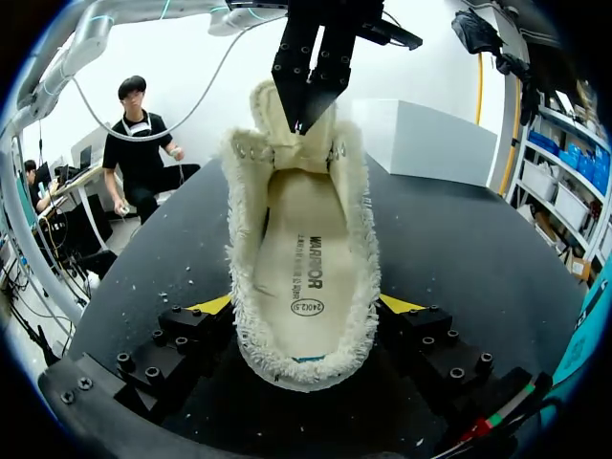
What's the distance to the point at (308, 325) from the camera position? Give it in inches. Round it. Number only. 4
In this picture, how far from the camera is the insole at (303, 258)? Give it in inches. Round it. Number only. 5
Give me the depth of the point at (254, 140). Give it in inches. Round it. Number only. 5
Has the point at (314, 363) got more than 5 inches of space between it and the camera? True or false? False
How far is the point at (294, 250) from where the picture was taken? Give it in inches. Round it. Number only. 5
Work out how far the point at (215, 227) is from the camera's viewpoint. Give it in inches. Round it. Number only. 8
